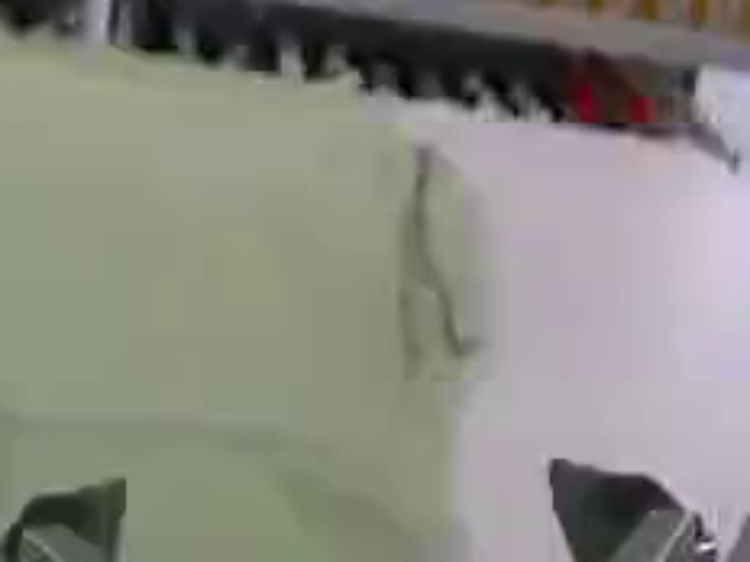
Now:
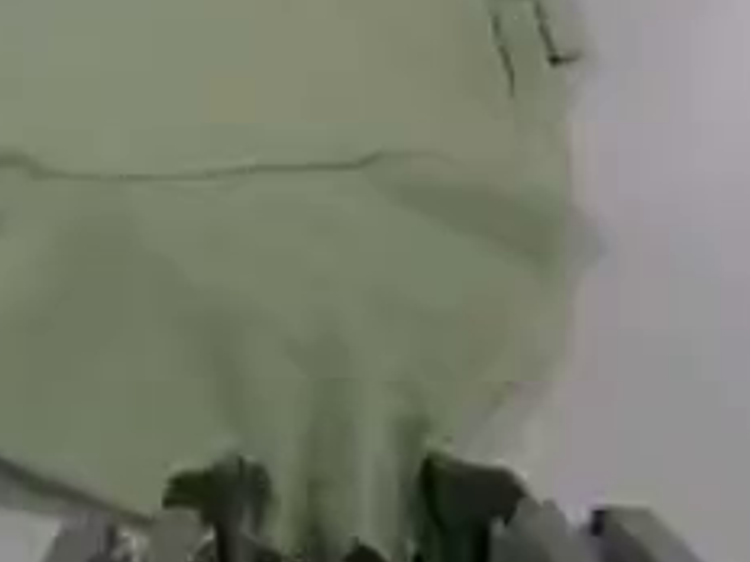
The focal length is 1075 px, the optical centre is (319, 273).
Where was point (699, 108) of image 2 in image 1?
[583, 424]
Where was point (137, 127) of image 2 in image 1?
[37, 365]
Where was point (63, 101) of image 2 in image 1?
out of view
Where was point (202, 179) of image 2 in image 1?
[86, 432]
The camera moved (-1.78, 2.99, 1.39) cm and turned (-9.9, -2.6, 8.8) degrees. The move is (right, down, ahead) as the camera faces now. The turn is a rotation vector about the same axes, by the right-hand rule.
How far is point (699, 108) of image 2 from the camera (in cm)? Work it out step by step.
Same point in image 1: (583, 424)
Lens distortion: small
Corrected for the turn = (583, 424) rotated by (9.9, 2.6, -8.8) degrees = (639, 193)
Shift in y = 193 - 108 = 85 px
Pixels from centre = 193 - 273 = -80 px
Depth = (focal length × move down - pixels from centre × move ahead) / shift = (1075 × 2.99 - (-80) × 1.39) / 85 = (3214.25 - (-111.2)) / 85 = 3325.45 / 85 = 39.1 cm
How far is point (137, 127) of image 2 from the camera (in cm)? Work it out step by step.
Same point in image 1: (37, 365)
Lens distortion: small
Corrected for the turn = (37, 365) rotated by (9.9, 2.6, -8.8) degrees = (92, 217)
Shift in y = 217 - 127 = 90 px
Pixels from centre = 217 - 273 = -56 px
Depth = (focal length × move down - pixels from centre × move ahead) / shift = (1075 × 2.99 - (-56) × 1.39) / 90 = (3214.25 - (-77.84)) / 90 = 3292.09 / 90 = 36.6 cm
